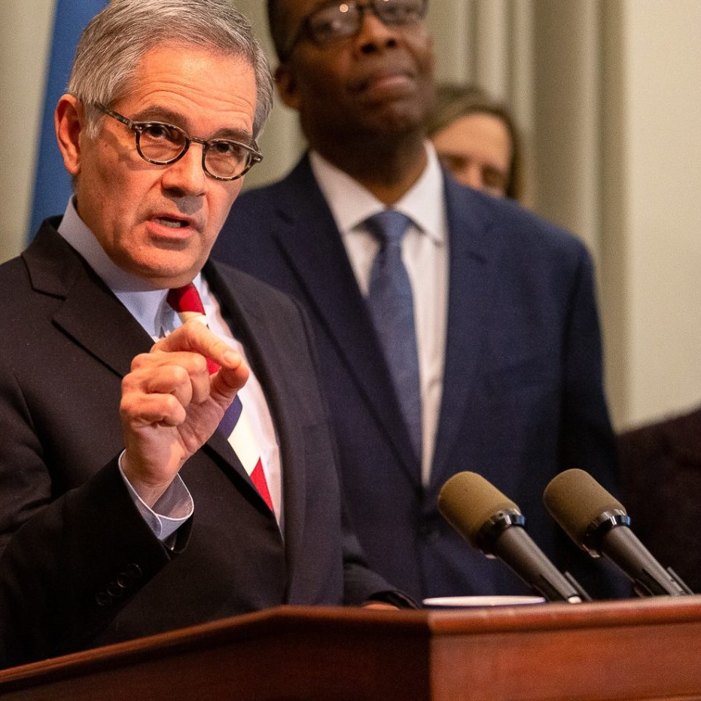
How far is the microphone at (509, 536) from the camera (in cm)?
357.8
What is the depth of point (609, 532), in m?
3.66
